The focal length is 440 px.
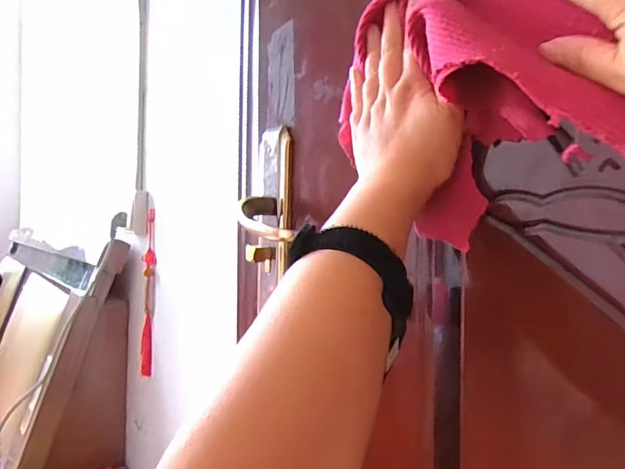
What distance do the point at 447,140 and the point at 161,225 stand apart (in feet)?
2.316

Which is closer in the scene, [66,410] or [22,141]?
[66,410]

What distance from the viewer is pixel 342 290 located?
0.204m

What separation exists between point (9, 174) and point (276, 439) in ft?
9.020

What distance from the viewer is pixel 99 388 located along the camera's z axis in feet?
3.223

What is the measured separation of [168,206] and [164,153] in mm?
108

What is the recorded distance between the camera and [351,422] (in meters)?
0.179

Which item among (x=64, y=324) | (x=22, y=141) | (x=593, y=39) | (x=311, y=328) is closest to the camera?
(x=311, y=328)

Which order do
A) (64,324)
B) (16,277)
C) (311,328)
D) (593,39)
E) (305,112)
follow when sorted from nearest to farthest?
(311,328) → (593,39) → (305,112) → (64,324) → (16,277)

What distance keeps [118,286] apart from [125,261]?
0.066 m

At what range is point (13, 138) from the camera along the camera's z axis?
2.299 meters

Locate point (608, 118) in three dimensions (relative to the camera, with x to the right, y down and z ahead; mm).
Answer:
(149, -58, 221)

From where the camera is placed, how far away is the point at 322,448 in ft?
0.538

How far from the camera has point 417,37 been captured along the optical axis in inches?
11.81

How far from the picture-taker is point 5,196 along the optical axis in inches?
93.25

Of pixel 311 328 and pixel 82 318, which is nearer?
pixel 311 328

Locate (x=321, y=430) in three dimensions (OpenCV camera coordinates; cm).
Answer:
(0.3, 7.4, 16.6)

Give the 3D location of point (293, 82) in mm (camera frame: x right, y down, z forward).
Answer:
(-20, -156, 452)

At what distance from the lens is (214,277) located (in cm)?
101.6

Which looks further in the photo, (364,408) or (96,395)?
(96,395)

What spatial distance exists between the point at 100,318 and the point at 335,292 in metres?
0.914

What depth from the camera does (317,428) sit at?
165 millimetres

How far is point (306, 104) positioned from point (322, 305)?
284mm
